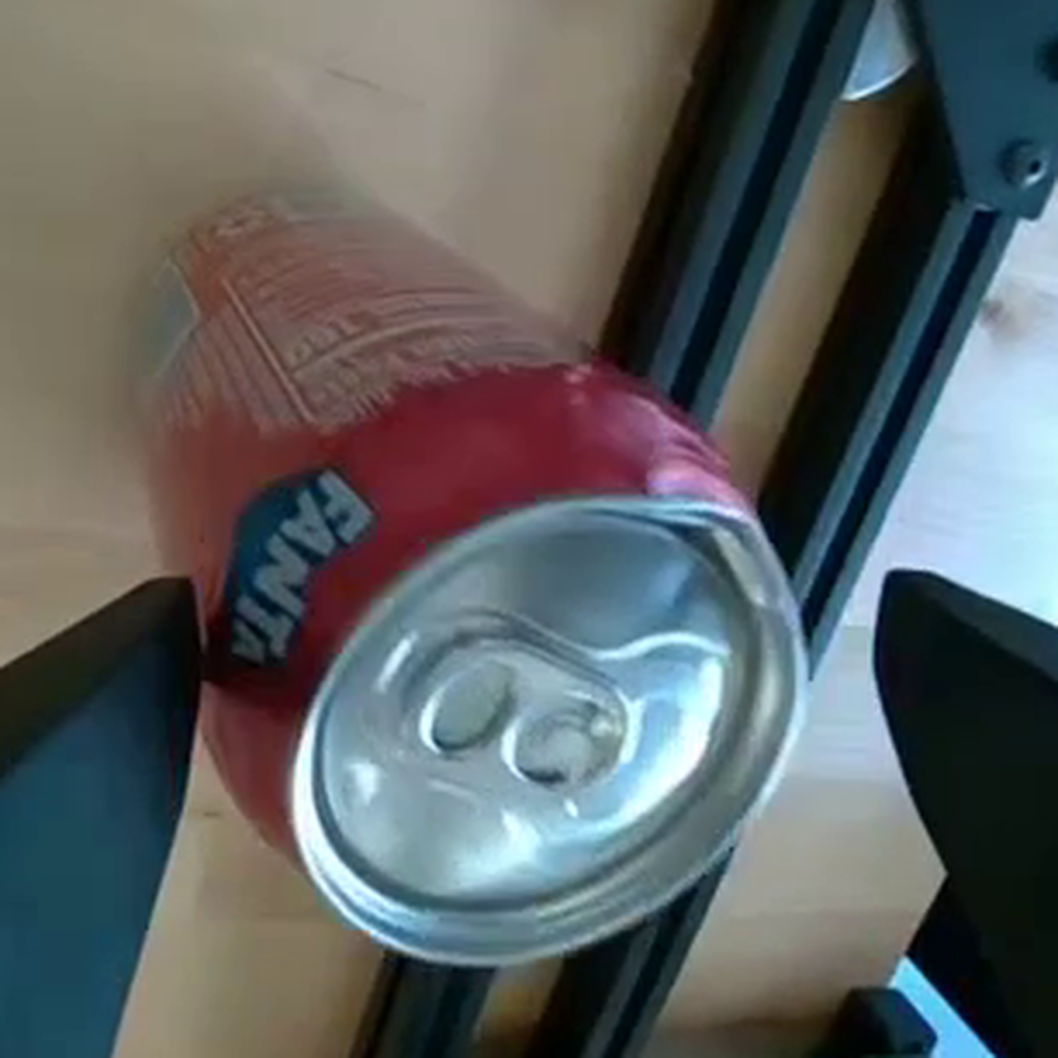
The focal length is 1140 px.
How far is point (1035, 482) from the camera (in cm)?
29.2
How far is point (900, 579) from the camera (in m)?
0.106
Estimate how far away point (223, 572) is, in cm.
11.6
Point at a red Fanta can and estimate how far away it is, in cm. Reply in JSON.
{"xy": [444, 637], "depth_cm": 10.5}
